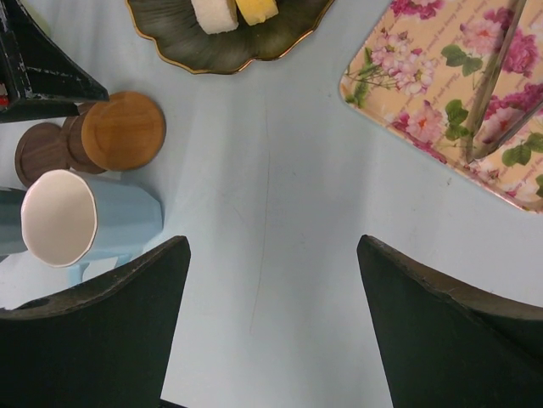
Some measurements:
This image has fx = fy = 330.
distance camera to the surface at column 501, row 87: 0.28 m
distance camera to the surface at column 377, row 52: 0.31 m
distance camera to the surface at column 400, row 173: 0.31 m
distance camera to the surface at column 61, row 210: 0.31 m
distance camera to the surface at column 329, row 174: 0.33 m
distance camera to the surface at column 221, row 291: 0.35 m
